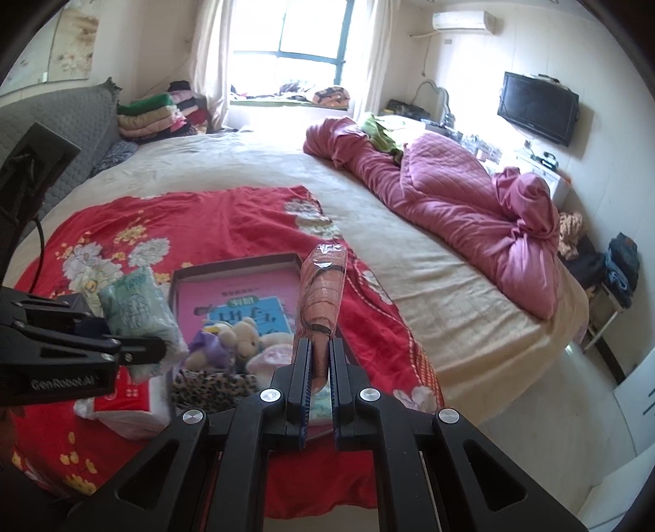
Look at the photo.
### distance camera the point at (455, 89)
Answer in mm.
1941 mm

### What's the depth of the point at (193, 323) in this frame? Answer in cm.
33.3 cm

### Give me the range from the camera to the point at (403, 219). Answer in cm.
70.7 cm

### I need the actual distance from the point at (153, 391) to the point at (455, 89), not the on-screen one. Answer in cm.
329.5 cm

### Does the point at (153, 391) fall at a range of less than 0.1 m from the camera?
nope

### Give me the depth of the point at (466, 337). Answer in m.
0.383 m

